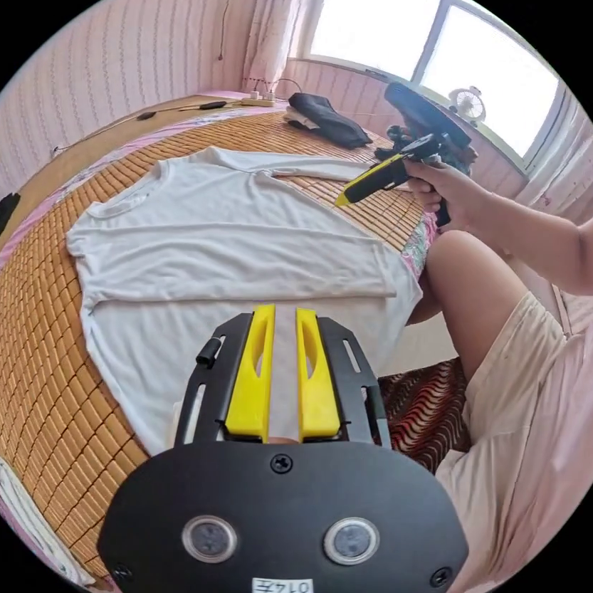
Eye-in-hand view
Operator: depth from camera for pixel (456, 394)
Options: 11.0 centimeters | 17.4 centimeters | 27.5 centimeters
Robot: 27.5 centimeters
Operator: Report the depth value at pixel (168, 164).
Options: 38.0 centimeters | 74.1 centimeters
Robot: 38.0 centimeters
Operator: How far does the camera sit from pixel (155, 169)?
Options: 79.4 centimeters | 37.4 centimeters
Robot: 37.4 centimeters
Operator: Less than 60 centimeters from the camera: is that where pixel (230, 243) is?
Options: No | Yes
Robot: Yes
